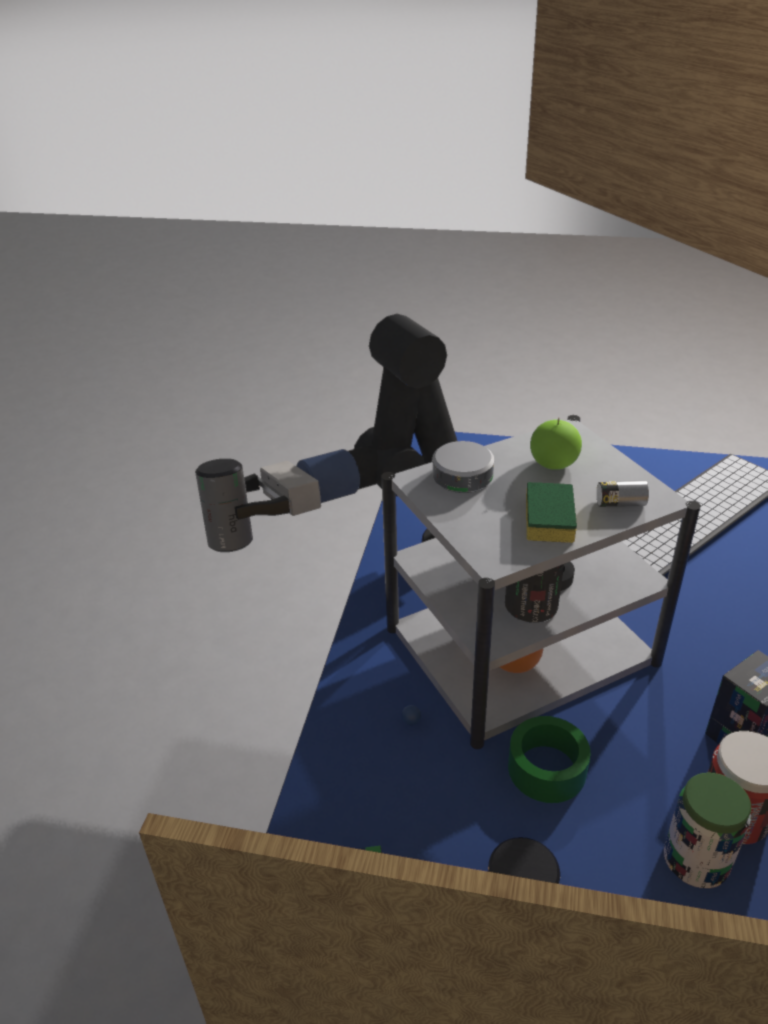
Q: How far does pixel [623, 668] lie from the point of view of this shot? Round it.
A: About 128 centimeters.
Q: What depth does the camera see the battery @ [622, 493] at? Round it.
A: About 110 centimeters.
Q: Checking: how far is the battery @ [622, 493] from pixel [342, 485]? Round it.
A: About 41 centimeters.
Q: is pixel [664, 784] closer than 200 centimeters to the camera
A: Yep.
